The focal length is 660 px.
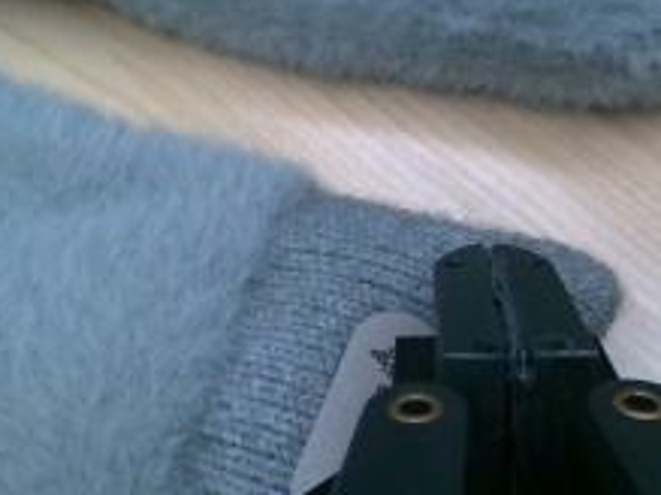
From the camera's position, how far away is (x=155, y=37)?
0.611 ft

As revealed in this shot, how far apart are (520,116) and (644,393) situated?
105 millimetres

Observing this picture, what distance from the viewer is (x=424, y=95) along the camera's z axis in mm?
164

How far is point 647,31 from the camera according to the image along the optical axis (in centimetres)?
13.2

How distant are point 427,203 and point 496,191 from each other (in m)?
0.016

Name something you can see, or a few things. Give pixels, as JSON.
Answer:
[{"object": "ribbed cuff", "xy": [321, 312]}]

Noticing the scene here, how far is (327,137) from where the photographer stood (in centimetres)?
16.2

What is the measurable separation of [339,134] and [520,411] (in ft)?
0.339

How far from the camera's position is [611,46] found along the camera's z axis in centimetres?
13.5

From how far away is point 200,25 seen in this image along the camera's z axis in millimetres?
171

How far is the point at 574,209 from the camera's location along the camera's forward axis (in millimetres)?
143

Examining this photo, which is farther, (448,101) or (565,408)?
(448,101)

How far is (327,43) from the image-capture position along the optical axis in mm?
159

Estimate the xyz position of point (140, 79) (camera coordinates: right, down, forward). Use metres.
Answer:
(-0.048, -0.043, 0.179)

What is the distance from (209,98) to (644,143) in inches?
4.27

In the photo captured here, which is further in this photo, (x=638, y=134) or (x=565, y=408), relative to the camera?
(x=638, y=134)

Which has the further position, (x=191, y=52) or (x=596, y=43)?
(x=191, y=52)

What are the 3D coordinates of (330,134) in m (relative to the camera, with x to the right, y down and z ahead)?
(0.001, -0.028, 0.162)
